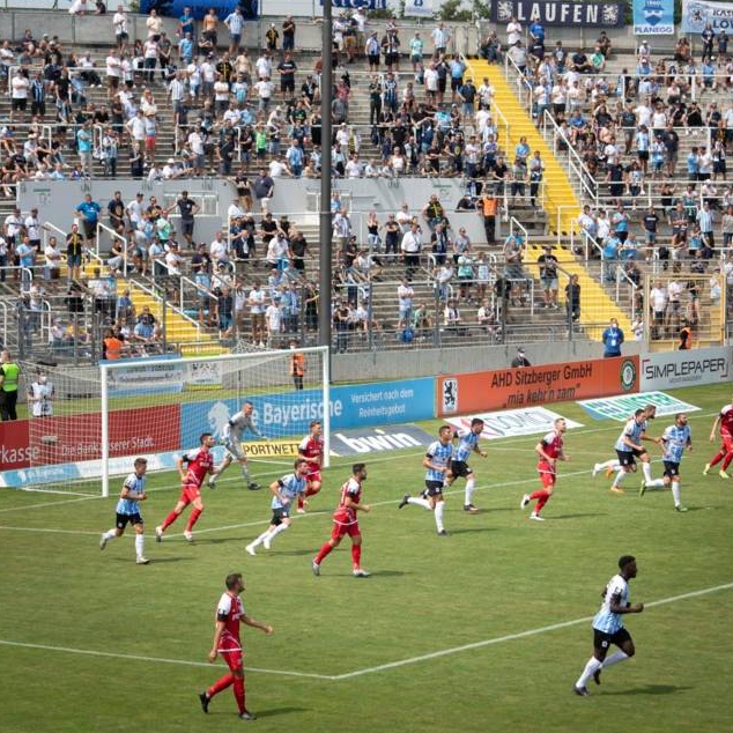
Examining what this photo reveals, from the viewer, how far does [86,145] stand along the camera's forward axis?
5573 centimetres

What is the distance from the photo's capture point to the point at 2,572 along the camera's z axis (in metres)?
29.1

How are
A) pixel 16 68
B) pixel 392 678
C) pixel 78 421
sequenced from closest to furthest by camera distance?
pixel 392 678 < pixel 78 421 < pixel 16 68

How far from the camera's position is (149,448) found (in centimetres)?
3959

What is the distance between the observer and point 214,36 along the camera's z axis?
64542 mm

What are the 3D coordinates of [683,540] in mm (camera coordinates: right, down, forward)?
(5625, 3084, 31612)

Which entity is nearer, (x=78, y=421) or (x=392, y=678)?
(x=392, y=678)

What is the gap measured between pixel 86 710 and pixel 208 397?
811 inches

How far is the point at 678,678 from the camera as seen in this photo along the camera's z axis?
72.4 ft

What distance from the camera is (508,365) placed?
55.2 metres

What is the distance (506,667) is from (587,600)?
428 cm

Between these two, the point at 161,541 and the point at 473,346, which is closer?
the point at 161,541

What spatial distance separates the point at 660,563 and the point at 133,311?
23.0 meters

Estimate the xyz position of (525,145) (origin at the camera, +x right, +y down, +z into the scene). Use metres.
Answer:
(5.83, -8.12, 65.38)

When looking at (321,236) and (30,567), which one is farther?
(321,236)

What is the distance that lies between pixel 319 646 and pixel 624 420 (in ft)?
84.7

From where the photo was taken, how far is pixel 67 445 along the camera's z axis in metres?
37.9

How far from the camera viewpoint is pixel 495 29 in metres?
74.5

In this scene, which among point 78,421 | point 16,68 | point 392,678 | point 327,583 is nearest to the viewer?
point 392,678

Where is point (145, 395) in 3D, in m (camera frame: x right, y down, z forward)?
(-4.94, 0.66, 39.84)

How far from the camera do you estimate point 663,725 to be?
65.2ft

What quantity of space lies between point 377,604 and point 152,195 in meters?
31.3

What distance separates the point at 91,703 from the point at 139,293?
30.8m
